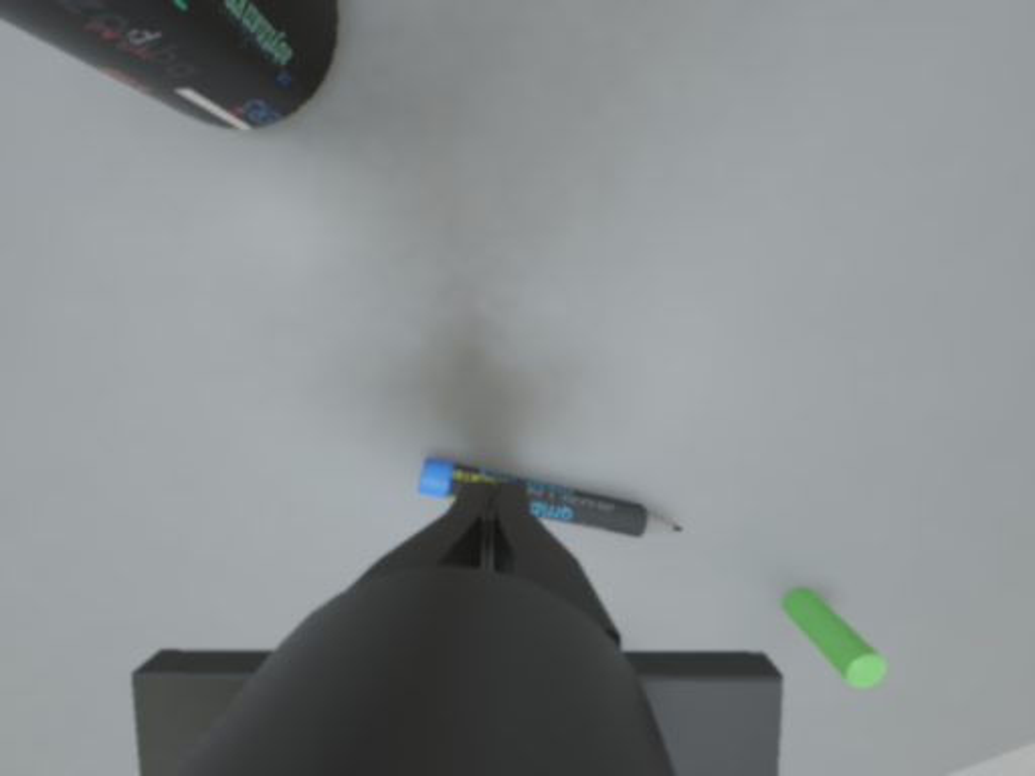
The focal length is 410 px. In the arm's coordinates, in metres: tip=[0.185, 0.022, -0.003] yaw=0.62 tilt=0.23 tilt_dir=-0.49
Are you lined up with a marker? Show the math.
Marker: pixel (550, 500)
Spot straight below the gripper: (491, 459)
Gap right in the image ≈ 0.025 m
Gap up in the image ≈ -0.014 m
Image right, in the arm's axes = (cos(yaw), sin(yaw)) = (cos(0.62), sin(0.62)) = (0.814, 0.581)
Image up, in the arm's axes = (-sin(yaw), cos(yaw)) = (-0.581, 0.814)
Move = gap right × image right + gap up × image up = 0.025 × (0.814, 0.581) + (-0.014) × (-0.581, 0.814) = (0.028, 0.003) m
Goal = tip + move = (0.185, 0.022) + (0.028, 0.003) = (0.213, 0.025) m
Distance to move = √(0.028² + 0.003²) = 0.028 m
Lined up (within 0.02 m)? 0.028 ≥ 0.02, so no
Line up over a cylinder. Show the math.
Cylinder: pixel (833, 637)
Spot straight below the gripper: (491, 459)
Gap right in the image ≈ 0.161 m
Gap up in the image ≈ -0.089 m
Image right, in the arm's axes = (cos(yaw), sin(yaw)) = (cos(0.62), sin(0.62)) = (0.814, 0.581)
Image up, in the arm's axes = (-sin(yaw), cos(yaw)) = (-0.581, 0.814)
Move = gap right × image right + gap up × image up = 0.161 × (0.814, 0.581) + (-0.089) × (-0.581, 0.814) = (0.183, 0.021) m
Goal = tip + move = (0.185, 0.022) + (0.183, 0.021) = (0.368, 0.043) m
Distance to move = √(0.183² + 0.021²) = 0.184 m
Lined up before the move (within 0.02 m)? 0.184 ≥ 0.02, so no
